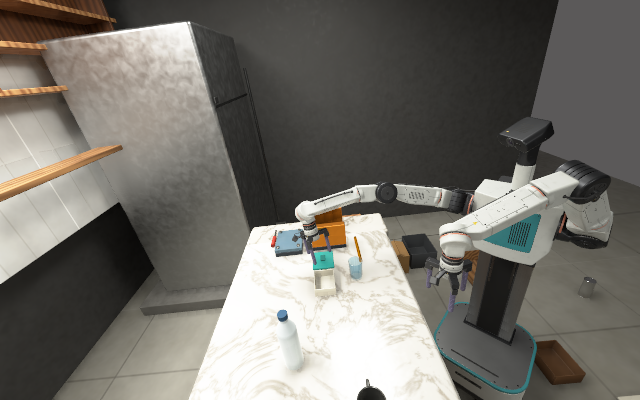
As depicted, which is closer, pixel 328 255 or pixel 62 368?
pixel 328 255

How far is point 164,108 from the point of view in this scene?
176.2cm

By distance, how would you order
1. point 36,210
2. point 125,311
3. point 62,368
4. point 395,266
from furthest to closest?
1. point 125,311
2. point 62,368
3. point 36,210
4. point 395,266

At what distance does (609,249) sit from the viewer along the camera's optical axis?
2503 mm

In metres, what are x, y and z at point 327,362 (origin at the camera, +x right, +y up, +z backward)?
(0.027, -0.595, -0.954)

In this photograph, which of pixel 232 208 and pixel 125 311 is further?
pixel 125 311

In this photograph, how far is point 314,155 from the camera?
305.1 centimetres

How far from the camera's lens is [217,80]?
188.2 cm

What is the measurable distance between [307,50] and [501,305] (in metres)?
2.613

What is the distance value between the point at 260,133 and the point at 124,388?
2460 millimetres

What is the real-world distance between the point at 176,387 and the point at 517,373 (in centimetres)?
216.8

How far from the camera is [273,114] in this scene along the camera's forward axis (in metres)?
2.831

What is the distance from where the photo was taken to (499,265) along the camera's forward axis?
4.663 feet

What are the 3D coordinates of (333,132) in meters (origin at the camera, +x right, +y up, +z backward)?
(0.152, 0.760, -2.935)

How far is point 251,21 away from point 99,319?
302.6 cm

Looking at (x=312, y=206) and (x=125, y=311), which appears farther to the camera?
(x=125, y=311)

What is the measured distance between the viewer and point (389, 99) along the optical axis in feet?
9.155

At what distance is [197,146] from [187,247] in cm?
93.9

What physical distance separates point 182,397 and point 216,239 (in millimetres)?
1112

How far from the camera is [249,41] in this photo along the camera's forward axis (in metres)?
2.519

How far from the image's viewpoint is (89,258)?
7.450 feet

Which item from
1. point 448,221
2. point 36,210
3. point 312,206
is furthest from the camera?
point 448,221

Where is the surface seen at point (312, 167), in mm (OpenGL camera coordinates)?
(-90, 389, -3117)
